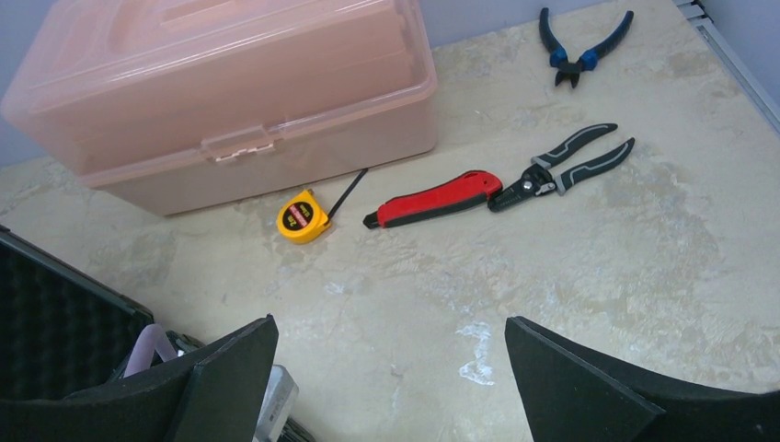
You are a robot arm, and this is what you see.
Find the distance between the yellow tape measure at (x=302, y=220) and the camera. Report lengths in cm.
47.5
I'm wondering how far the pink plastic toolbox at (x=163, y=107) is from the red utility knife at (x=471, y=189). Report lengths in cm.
32.3
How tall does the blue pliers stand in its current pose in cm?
2.0
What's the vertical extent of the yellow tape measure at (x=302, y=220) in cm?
2.2
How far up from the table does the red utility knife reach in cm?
2.2
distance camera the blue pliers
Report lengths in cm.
49.2
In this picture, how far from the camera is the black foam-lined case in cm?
39.2
